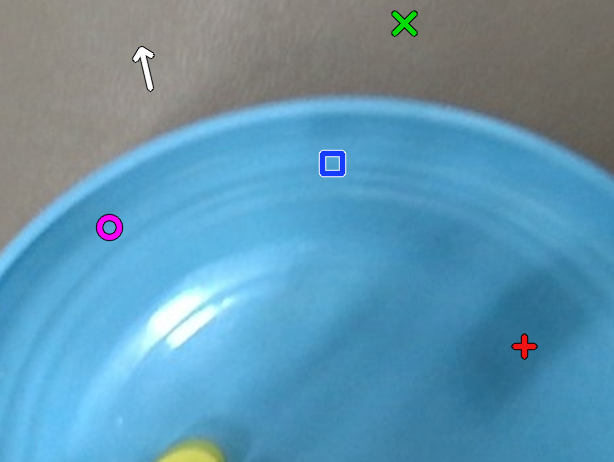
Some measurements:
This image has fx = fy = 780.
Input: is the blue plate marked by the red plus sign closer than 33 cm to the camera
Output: Yes.
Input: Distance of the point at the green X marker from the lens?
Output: Roughly 18.2 cm from the viewpoint.
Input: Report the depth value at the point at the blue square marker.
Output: 17.1 cm.
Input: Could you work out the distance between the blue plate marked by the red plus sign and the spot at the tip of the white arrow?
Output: Roughly 11.3 cm in a straight line.
